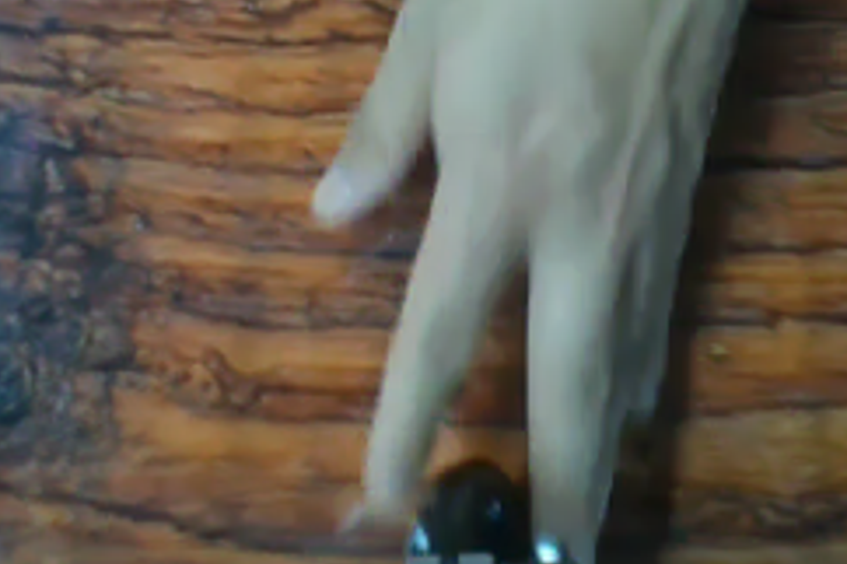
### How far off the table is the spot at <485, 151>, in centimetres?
6 centimetres

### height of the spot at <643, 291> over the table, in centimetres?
5 centimetres

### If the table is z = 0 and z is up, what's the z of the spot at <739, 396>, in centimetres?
0 centimetres

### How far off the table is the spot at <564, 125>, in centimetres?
6 centimetres

